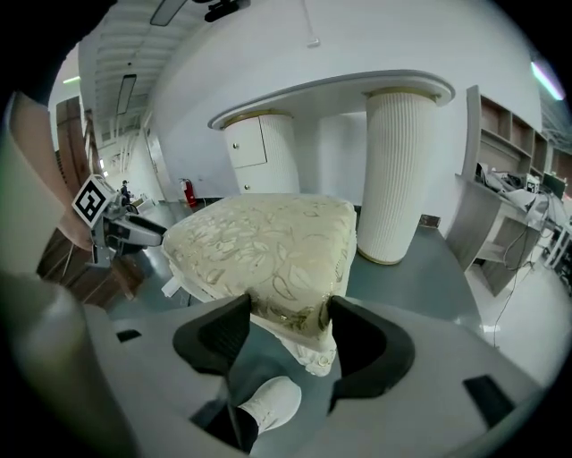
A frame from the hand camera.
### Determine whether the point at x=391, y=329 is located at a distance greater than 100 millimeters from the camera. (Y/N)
N.

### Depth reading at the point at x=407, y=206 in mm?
About 393 millimeters.

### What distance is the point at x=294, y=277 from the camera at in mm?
About 104 millimeters.

